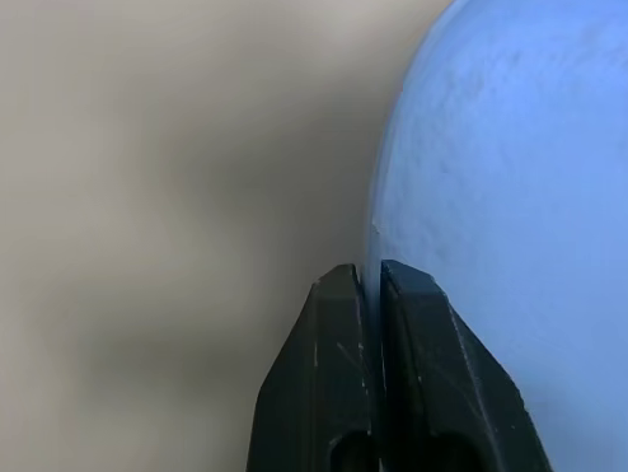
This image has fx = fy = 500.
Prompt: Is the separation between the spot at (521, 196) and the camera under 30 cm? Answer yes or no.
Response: yes

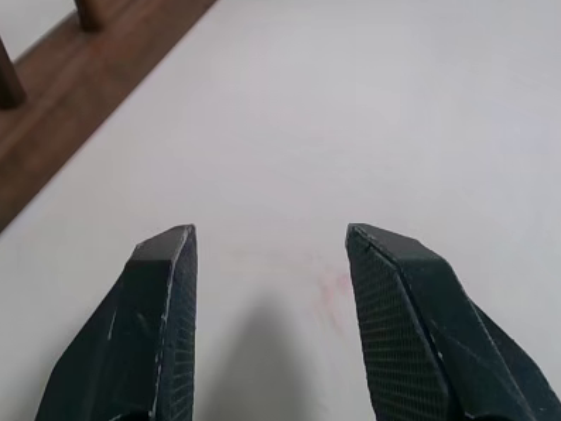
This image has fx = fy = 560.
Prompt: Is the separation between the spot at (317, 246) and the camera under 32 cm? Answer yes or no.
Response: yes

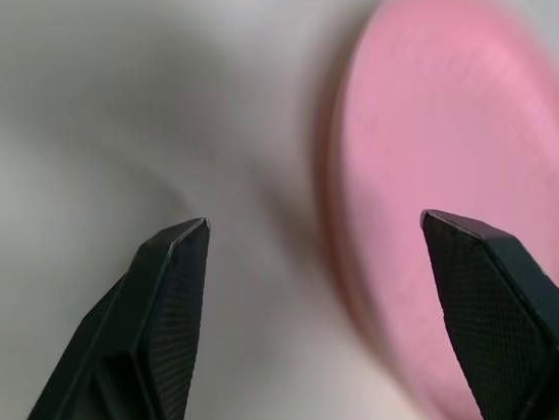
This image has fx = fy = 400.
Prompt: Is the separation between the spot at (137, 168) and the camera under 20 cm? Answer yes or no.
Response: yes

